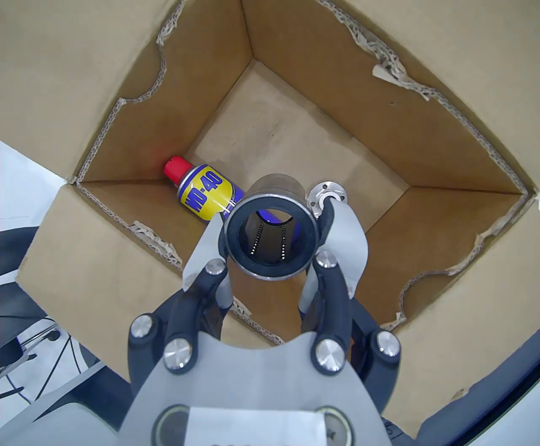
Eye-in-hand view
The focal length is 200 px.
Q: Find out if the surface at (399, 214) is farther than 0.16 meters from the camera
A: yep
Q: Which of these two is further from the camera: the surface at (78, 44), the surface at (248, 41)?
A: the surface at (248, 41)
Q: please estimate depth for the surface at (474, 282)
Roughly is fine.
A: 0.16 meters
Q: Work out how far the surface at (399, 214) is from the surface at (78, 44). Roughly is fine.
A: 0.37 meters
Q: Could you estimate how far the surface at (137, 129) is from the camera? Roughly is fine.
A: 0.19 meters
